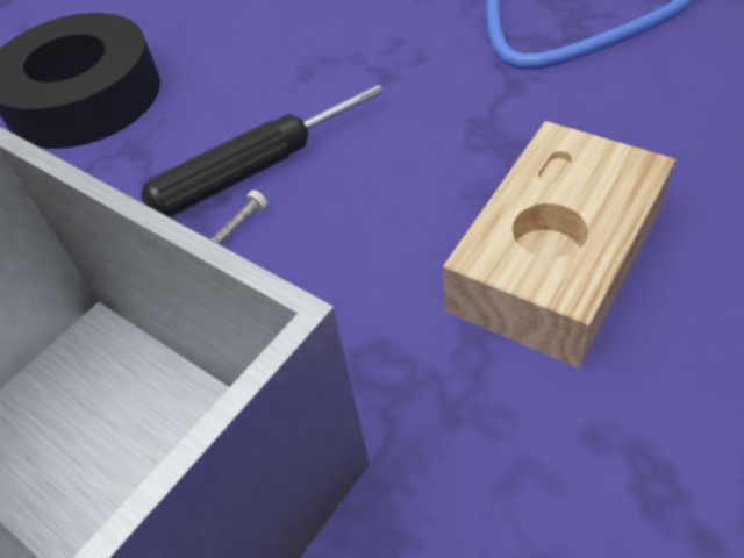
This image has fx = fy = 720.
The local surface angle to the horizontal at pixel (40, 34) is 0°.
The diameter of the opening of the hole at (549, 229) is 0.8 inches.
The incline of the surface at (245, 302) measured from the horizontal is 90°.
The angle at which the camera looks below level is 51°.
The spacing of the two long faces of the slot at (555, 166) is 0.3 inches.
